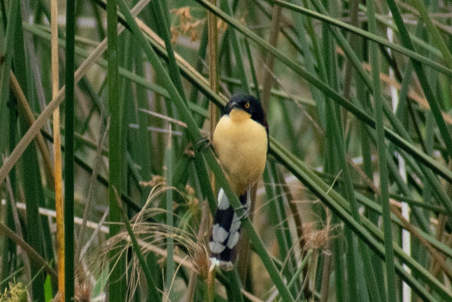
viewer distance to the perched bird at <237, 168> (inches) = 36.3
